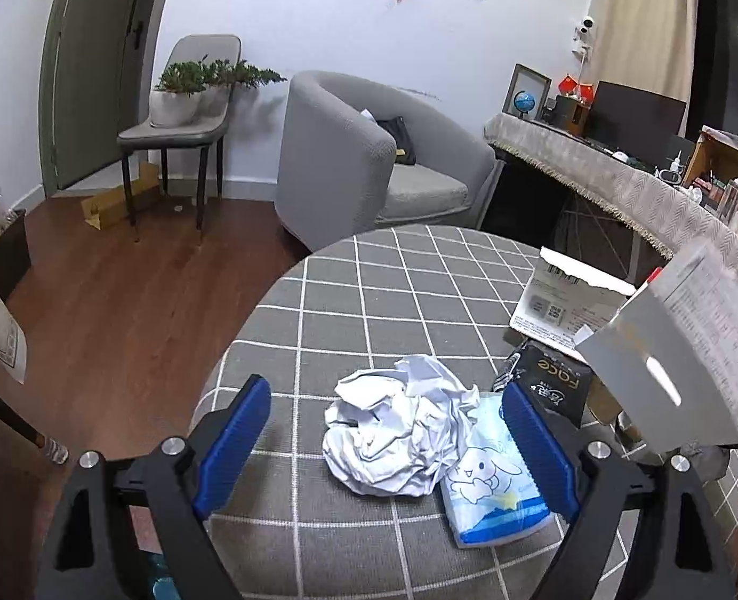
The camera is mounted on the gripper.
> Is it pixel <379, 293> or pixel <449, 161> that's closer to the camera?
pixel <379, 293>
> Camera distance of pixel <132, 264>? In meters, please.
0.961
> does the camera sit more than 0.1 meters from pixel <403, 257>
Yes.
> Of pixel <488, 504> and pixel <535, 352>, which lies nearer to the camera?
pixel <488, 504>
